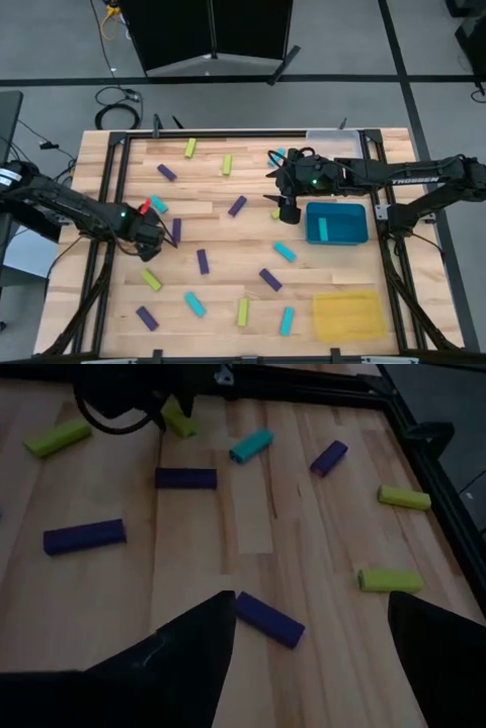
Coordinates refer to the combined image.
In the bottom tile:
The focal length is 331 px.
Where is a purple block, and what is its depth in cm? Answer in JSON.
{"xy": [268, 619], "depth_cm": 33.1}
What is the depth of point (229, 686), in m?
0.304
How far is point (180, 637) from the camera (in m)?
0.072
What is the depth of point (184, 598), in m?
0.341
